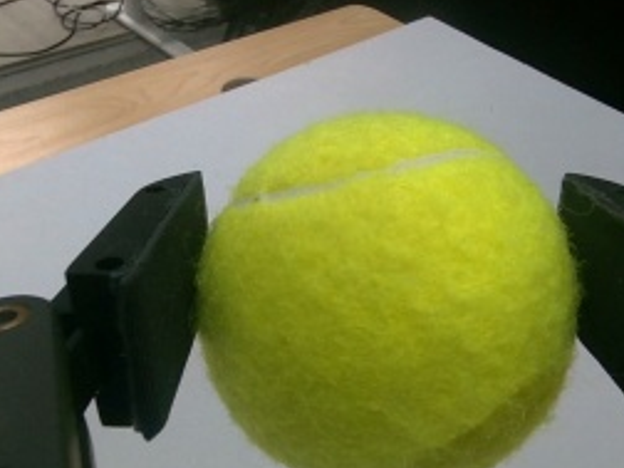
Question: Which is farther from the spot the photo was taken from, the surface at x=40, y=350 or the surface at x=543, y=3?
(A) the surface at x=543, y=3 (B) the surface at x=40, y=350
Answer: A

Question: How far is the surface at x=543, y=3 from the surface at x=1, y=82?
(A) 3300 millimeters (B) 1533 millimeters
Answer: B

Question: At what distance from the camera does the surface at x=521, y=308 appear?
(A) 159 millimeters (B) 78 millimeters (C) 323 millimeters
Answer: B

Question: Distance from camera to the surface at x=73, y=253 minus distance to the surface at x=593, y=204: what is it?
(A) 146 millimeters (B) 215 millimeters (C) 317 millimeters (D) 99 millimeters
Answer: B

Question: For this photo, is the surface at x=1, y=82 or the surface at x=491, y=283 closer to the camera?
(A) the surface at x=491, y=283 (B) the surface at x=1, y=82
Answer: A

Question: What is the true 3D distance from the surface at x=40, y=350 to the surface at x=491, y=283?
(A) 34 millimeters (B) 19 millimeters (C) 10 millimeters (D) 61 millimeters
Answer: D

